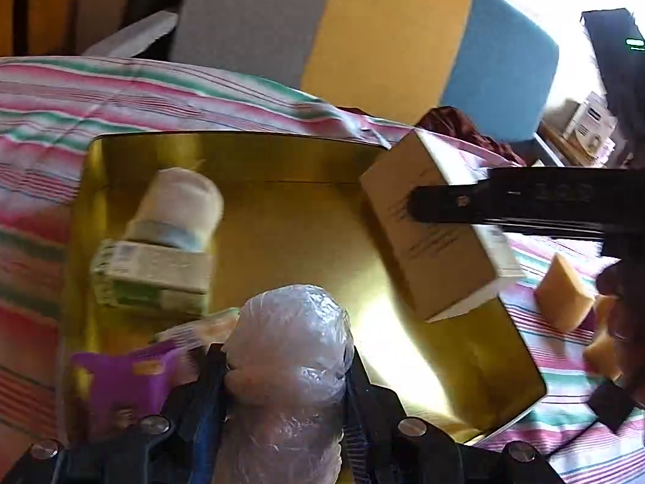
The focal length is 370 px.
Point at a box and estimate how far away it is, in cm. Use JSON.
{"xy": [147, 276], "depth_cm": 20.5}
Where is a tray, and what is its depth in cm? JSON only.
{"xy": [299, 221], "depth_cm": 31.8}
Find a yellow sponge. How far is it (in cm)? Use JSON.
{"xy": [565, 301], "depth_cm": 30.5}
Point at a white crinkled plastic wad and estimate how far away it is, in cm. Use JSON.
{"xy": [288, 350], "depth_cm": 9.5}
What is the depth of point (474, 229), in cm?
16.4
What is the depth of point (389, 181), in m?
0.203
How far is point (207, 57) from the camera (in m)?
0.895
